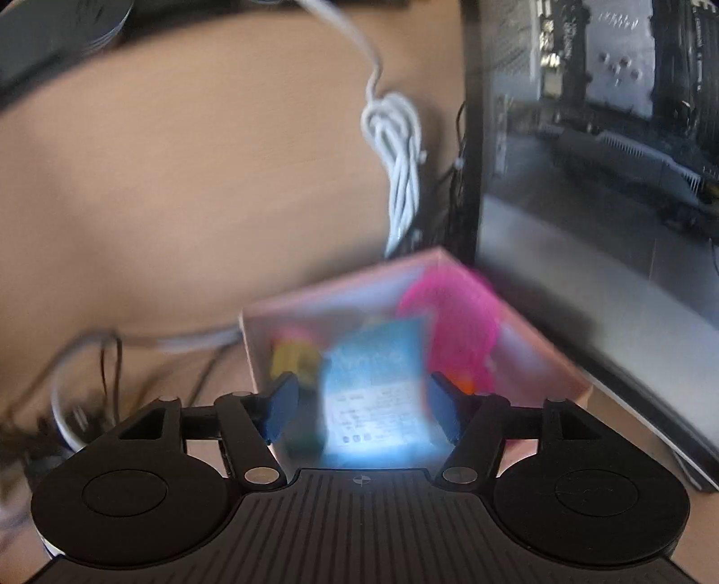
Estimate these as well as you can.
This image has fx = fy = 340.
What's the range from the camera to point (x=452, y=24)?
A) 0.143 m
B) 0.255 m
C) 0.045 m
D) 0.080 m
B)

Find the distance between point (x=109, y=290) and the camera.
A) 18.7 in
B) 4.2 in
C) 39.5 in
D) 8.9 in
D)

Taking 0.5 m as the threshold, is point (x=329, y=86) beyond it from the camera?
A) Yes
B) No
B)

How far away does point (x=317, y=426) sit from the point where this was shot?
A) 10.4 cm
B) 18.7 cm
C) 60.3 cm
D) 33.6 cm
B)

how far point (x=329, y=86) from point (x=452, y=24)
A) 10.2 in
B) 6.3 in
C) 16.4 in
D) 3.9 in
B)

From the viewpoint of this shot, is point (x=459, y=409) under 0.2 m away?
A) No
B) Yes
B)

